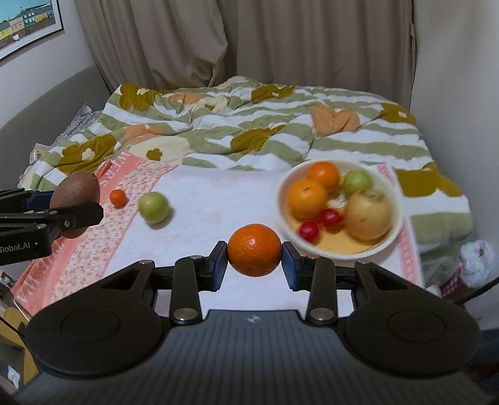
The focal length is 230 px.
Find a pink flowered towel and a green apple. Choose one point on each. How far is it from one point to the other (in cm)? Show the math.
Pink flowered towel: at (78, 246), depth: about 35.3 cm
Green apple: at (153, 207), depth: about 35.4 cm
Offset across the image: about 19.9 cm
Depth offset = 35.4 - 35.3 = 0.1 cm
Straight-line distance = sqrt(offset across the image^2 + depth offset^2) = sqrt(19.9^2 + 0.1^2) = 19.9 cm
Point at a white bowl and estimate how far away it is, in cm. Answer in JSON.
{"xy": [391, 235], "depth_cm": 27.1}
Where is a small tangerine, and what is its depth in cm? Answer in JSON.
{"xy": [118, 198], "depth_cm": 40.9}
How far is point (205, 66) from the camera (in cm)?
126.9
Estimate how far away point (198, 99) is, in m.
1.116
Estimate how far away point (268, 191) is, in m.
0.402
